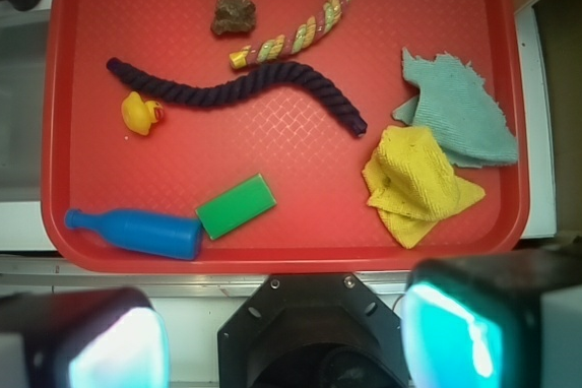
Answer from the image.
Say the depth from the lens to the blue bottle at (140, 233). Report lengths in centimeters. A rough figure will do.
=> ~25 cm
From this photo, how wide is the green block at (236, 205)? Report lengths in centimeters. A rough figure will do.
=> ~3 cm
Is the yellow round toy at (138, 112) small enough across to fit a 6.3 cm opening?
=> yes
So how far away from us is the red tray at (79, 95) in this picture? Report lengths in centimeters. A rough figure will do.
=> ~28 cm
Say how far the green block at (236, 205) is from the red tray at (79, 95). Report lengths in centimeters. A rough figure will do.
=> ~17 cm
